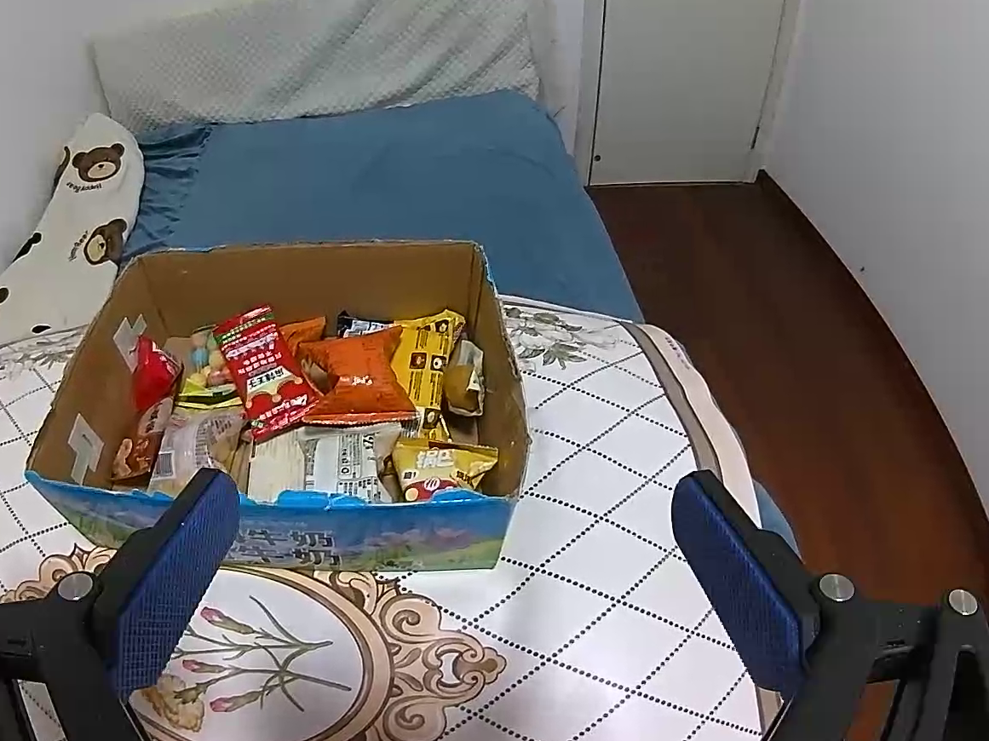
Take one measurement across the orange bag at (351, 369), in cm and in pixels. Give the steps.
Actual size: about 6.8 cm
Opposite edges: (346, 337), (360, 426)
Size in pixels = sqrt((360 - 346)^2 + (426 - 337)^2) = 90 px
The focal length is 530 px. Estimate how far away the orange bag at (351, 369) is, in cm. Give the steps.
Depth = focal length * actual size / size in pixels = 530 * 6.8 / 90 = 40.0 cm
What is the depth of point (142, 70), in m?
1.37
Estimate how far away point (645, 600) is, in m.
0.31
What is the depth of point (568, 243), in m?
1.07
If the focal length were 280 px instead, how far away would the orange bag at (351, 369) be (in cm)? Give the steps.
Depth = focal length * actual size / size in pixels = 280 * 6.8 / 90 = 21.2 cm
